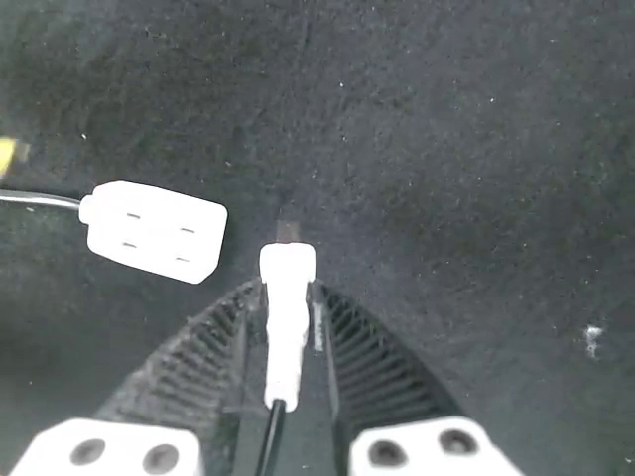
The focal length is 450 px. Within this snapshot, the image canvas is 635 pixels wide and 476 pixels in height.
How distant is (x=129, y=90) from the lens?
0.177m

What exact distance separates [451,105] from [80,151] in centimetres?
14.9

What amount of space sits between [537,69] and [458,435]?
14.5cm

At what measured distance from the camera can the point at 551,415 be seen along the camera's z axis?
8.17 inches

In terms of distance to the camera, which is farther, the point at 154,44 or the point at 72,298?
the point at 72,298

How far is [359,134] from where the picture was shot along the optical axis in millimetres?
178

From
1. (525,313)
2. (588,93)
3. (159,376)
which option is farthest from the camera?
(525,313)

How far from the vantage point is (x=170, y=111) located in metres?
0.178

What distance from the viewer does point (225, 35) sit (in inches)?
6.70

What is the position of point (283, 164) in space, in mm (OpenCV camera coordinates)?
(-12, -27, 182)

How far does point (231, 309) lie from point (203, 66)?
10.5cm

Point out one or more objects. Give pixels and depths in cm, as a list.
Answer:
- outlet block [154, 231]: 18.3 cm

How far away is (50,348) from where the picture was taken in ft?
0.683

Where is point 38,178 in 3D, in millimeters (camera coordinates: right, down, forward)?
(-113, -22, 187)

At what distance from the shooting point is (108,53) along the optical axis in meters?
0.173

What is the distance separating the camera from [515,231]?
0.610 feet

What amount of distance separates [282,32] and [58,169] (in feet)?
0.350

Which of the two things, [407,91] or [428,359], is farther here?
[428,359]
